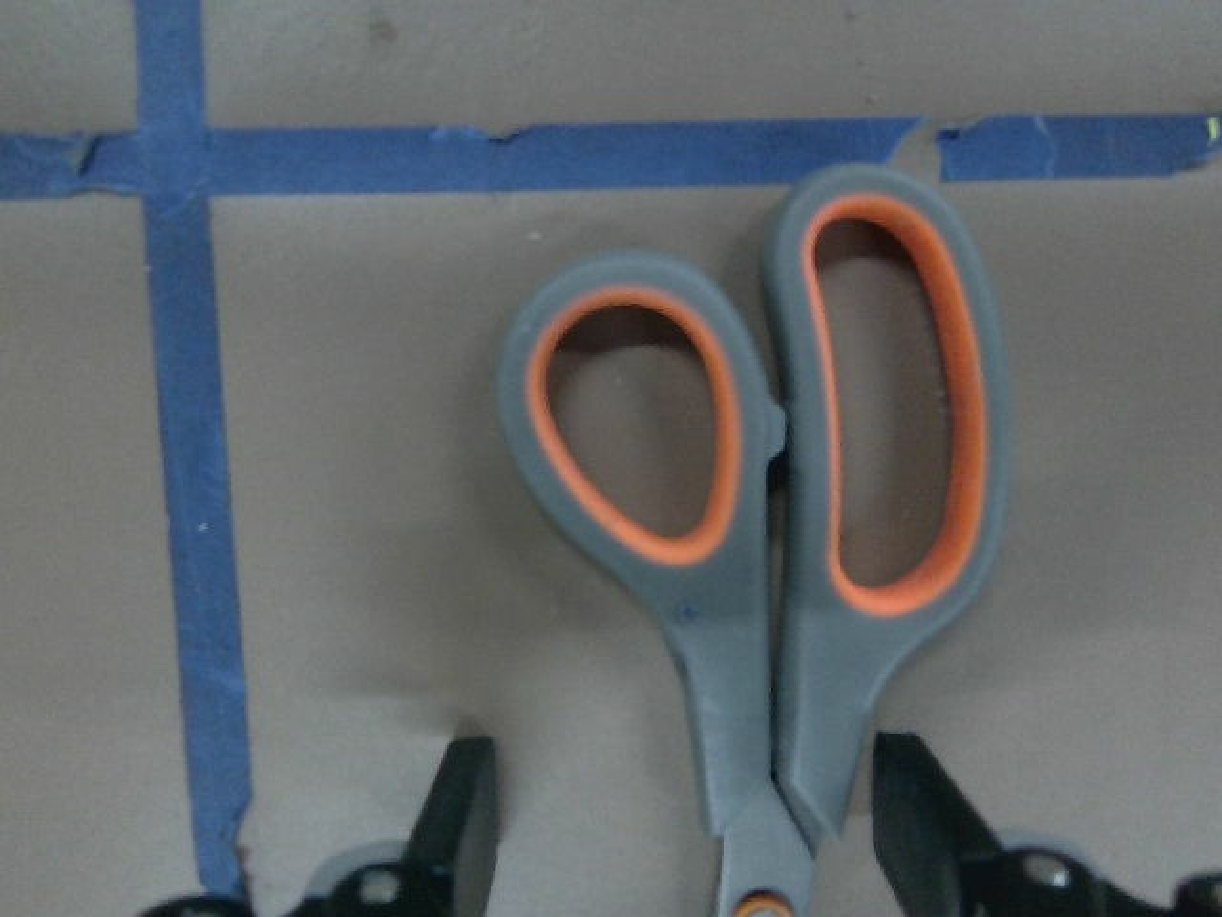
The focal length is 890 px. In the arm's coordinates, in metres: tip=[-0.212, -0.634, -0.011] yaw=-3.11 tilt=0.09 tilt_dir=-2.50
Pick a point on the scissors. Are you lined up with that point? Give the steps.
Scissors: at (778, 725)
Going straight down, the gripper lands at: (680, 778)
Gap right in the picture ≈ 0.014 m
Gap up in the picture ≈ 0.015 m
Picture right, in the arm's axes = (cos(yaw), sin(yaw)) = (cos(-3.11), sin(-3.11)) = (-1.000, -0.032)
Picture up, in the arm's axes = (-sin(yaw), cos(yaw)) = (0.032, -1.000)
Move = gap right × picture right + gap up × picture up = 0.014 × (-1.000, -0.032) + 0.015 × (0.032, -1.000) = (-0.014, -0.015) m
New position = tip + move = (-0.212, -0.634) + (-0.014, -0.015) = (-0.226, -0.649) m
Distance to move = √((-0.014)² + (-0.015)²) = 0.021 m
Lined up (within 0.02 m)? 0.021 ≥ 0.02, so no
